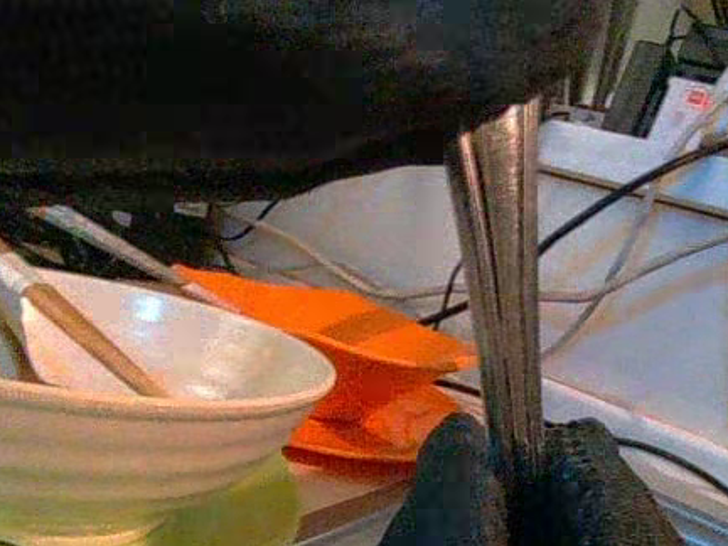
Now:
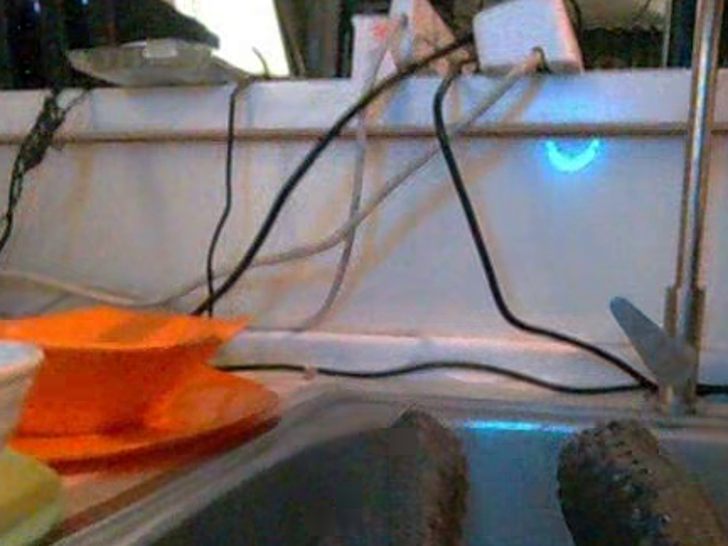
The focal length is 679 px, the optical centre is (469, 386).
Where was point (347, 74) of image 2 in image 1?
[646, 132]
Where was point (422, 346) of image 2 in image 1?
[633, 422]
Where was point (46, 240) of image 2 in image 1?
[314, 208]
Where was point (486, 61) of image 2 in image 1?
out of view
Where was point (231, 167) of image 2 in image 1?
hidden
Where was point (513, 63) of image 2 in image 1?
out of view
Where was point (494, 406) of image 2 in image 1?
[695, 516]
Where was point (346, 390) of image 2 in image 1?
hidden
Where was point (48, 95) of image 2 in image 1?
hidden
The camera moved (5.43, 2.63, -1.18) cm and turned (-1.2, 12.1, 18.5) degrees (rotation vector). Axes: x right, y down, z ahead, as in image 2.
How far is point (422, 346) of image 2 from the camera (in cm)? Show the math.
Same point in image 1: (633, 422)
Lens distortion: small
With the camera's turn undone = (633, 422) rotated by (1.2, -12.1, -18.5) degrees = (489, 377)
Shift in x = 489 − 422 = 67 px
Pixels from centre = 489 − 469 = 20 px
Depth = (focal length × move right − pixels from centre × move ahead) / shift = (679 × 5.43 − 20 × (-1.18)) / 67 = (3686.97 − (-23.6)) / 67 = 3710.57 / 67 = 55.4 cm
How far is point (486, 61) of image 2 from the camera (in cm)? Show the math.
Same point in image 1: out of view, so can't triangulate
Estimated depth ≈ 47.1 cm
